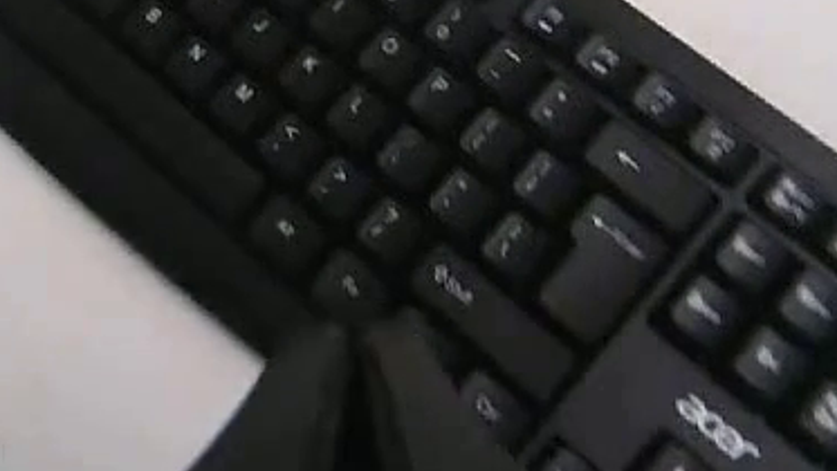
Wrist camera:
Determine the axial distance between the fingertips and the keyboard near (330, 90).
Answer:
0.202 m
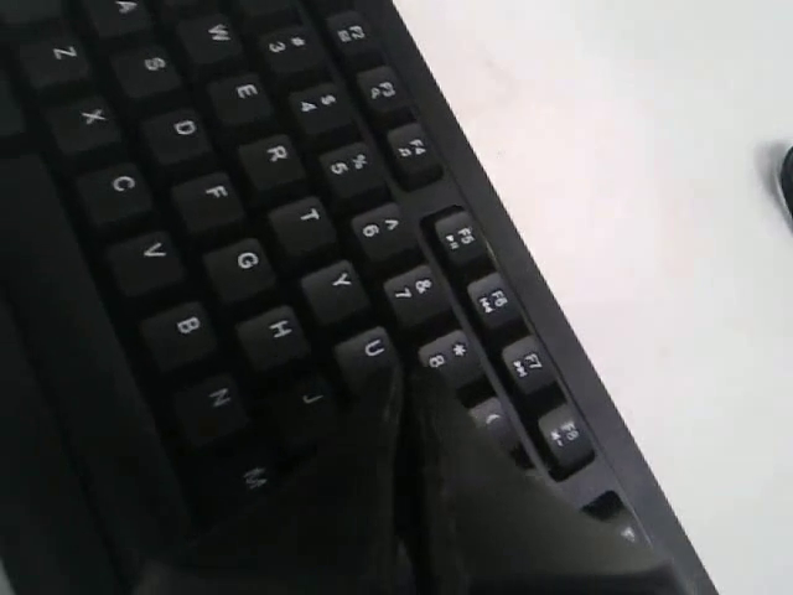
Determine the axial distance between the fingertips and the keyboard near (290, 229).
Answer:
0.050 m
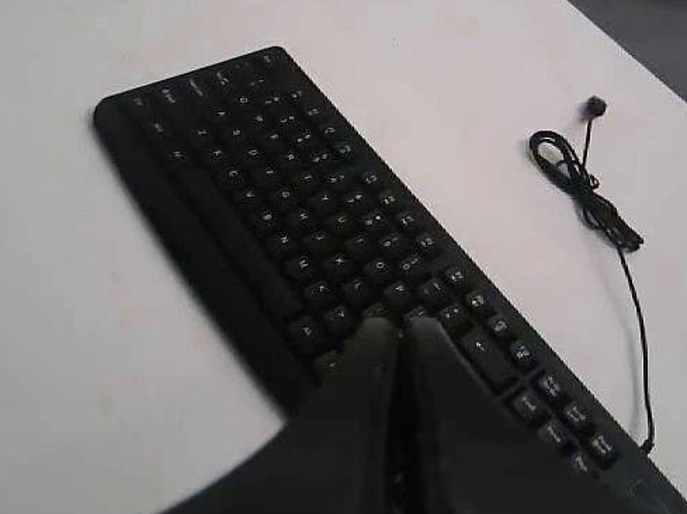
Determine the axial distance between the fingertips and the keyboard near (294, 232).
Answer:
0.277 m
